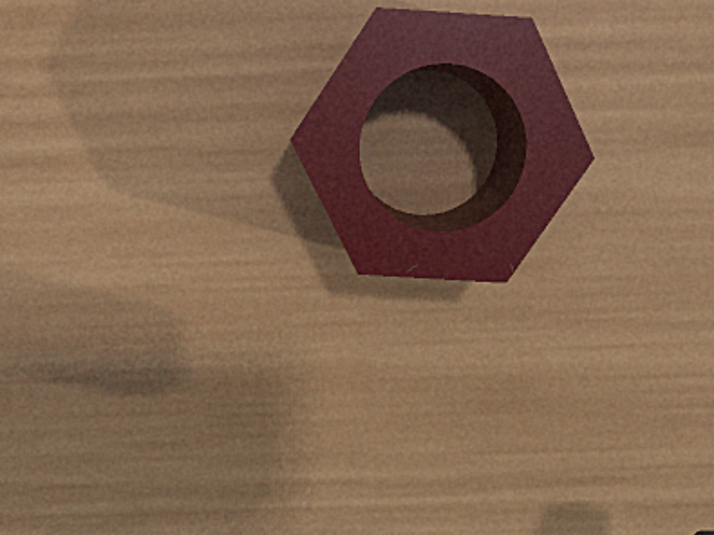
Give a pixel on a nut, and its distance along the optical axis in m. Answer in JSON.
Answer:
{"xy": [517, 170], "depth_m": 0.126}

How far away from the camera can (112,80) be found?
138 mm

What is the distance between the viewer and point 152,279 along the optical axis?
0.144 m

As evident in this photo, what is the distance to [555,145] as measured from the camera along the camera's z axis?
12.3 centimetres

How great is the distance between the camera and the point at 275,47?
0.138 m

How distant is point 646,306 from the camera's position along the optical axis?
14.9 cm

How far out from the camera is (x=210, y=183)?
14.2 cm

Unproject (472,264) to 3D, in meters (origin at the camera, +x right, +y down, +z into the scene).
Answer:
(0.017, 0.000, 0.126)

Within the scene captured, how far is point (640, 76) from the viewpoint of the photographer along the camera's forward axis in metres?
0.142

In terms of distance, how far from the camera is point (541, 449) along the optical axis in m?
0.153
